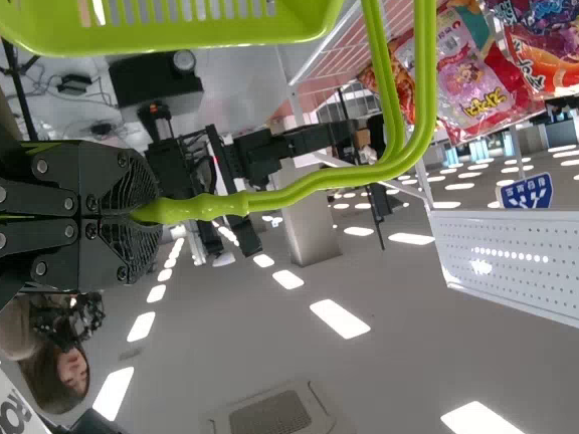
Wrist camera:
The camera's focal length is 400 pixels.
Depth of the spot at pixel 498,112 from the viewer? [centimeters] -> Roughly 60.0 cm from the viewpoint.
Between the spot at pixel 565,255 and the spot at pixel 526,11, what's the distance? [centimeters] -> My estimate is 35.7 cm.
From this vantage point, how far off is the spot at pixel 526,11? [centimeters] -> The spot at pixel 526,11 sits about 44.3 cm away.
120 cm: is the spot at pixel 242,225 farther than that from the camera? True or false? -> false
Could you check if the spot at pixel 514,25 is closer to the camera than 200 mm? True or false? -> false
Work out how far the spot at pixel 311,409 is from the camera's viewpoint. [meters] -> 2.669 m.
